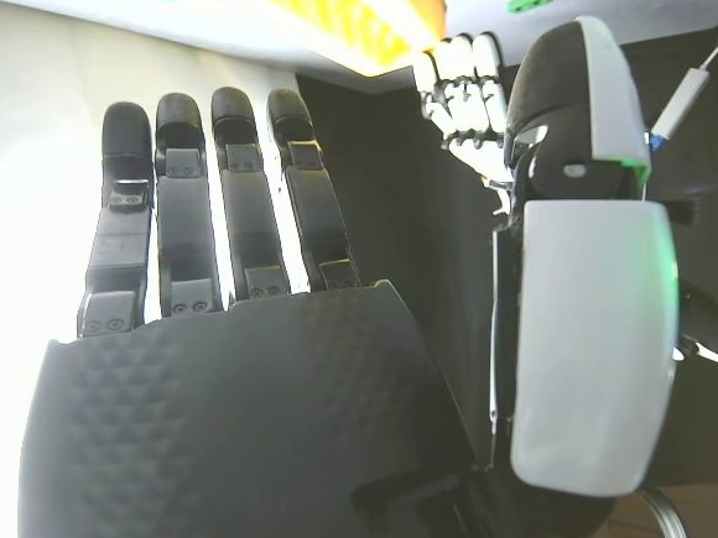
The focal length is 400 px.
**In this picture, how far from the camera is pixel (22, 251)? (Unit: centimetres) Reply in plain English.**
Pixel (22, 251) appears at a camera distance of 36.6 cm.

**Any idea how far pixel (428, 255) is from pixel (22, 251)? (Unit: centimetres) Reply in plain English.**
The 3D distance between pixel (428, 255) and pixel (22, 251) comes to 84.3 cm.

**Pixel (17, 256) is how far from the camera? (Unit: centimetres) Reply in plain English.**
Seen from the camera, pixel (17, 256) lies at a depth of 36.1 cm.

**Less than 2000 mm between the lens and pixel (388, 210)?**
yes

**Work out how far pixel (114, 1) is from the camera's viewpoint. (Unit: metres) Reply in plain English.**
Pixel (114, 1) is at a depth of 0.438 m.

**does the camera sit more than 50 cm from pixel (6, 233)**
no

